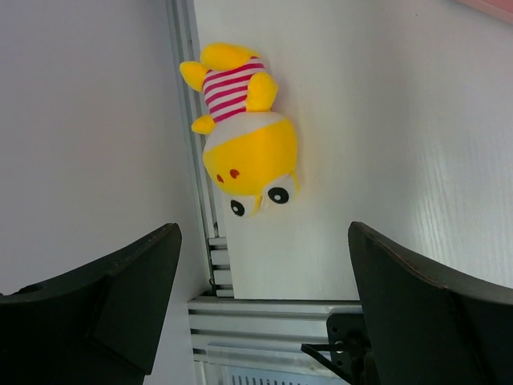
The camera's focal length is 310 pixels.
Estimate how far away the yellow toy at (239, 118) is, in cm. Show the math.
Physical size ≈ 17.2 cm
Edges: (213, 43), (266, 196)
Apparent size = √((266 − 213)² + (196 − 43)²) = 162 px
Distance from the camera = focal length × physical size / apparent size = 310 × 17.2 / 162 = 32.9 cm
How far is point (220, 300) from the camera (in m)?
0.456
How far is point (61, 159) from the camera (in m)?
0.323
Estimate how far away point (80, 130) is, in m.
0.346
